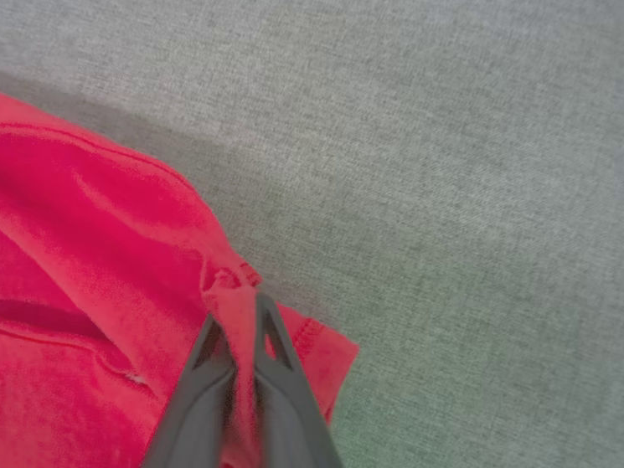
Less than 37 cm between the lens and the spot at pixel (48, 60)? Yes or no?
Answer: yes
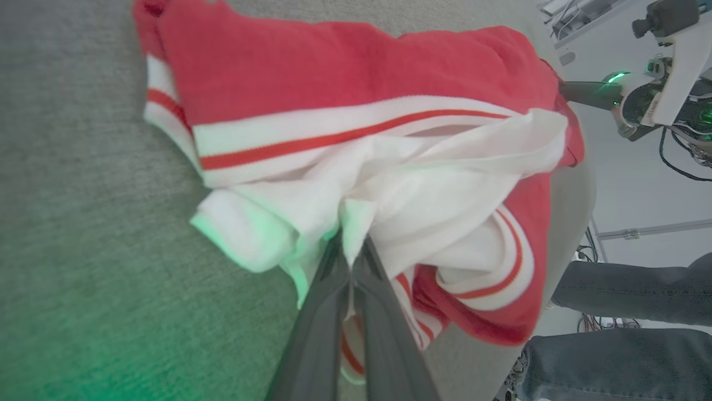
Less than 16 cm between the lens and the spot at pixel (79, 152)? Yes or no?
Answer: yes
